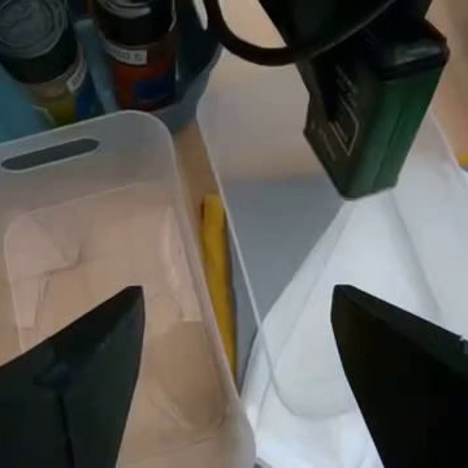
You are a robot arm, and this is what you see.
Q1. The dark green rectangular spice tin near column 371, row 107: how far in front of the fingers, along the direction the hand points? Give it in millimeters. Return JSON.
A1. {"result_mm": 96}

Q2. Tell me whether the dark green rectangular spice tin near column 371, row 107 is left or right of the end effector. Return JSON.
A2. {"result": "right"}

